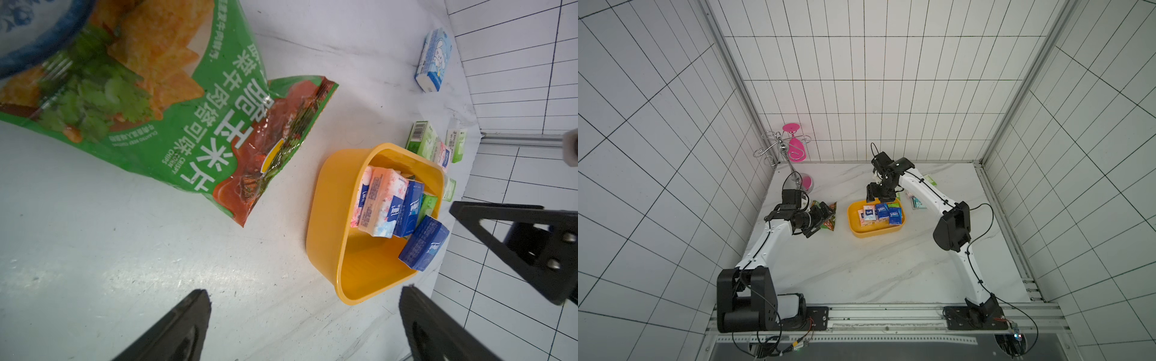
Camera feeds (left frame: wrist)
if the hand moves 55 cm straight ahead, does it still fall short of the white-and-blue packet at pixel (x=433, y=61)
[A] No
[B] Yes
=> A
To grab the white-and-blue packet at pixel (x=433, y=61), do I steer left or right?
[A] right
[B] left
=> A
